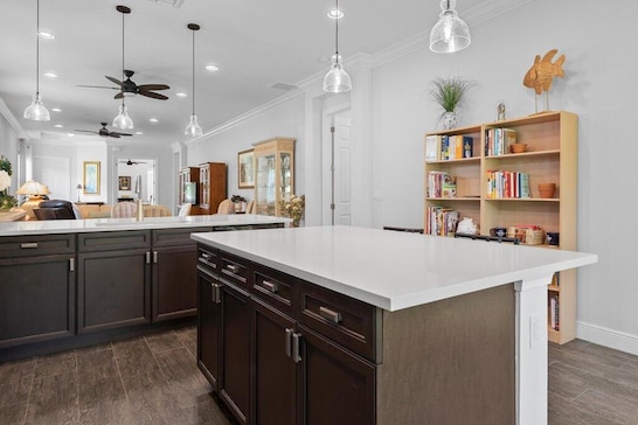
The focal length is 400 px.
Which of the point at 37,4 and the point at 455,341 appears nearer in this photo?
the point at 455,341

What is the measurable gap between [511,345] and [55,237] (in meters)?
2.94

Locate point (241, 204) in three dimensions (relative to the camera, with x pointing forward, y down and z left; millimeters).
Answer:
(8292, -161, 1576)

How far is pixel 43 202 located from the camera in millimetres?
7148

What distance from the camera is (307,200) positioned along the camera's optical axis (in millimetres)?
6189

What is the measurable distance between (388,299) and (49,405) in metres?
2.23

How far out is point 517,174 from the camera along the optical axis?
321 cm

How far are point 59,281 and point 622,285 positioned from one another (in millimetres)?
3999

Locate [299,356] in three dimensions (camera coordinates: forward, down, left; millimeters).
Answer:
(1349, 477, 62)

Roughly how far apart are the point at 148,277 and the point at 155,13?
8.26 ft

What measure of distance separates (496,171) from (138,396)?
310 cm

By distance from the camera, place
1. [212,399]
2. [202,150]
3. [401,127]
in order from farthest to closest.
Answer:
[202,150]
[401,127]
[212,399]

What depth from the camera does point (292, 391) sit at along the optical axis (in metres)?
1.40

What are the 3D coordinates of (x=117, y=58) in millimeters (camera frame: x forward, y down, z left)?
(5204, -1965, 2564)

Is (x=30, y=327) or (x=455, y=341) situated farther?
(x=30, y=327)

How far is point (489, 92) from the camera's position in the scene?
3.64 metres

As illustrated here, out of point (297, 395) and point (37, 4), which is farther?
point (37, 4)

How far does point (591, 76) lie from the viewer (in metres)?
2.89

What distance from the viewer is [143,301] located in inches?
128

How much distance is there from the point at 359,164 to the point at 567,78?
8.18 feet

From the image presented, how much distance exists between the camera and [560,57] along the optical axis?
9.73ft

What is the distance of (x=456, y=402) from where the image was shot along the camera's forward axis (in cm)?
121

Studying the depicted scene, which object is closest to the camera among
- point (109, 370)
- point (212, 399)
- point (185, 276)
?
point (212, 399)
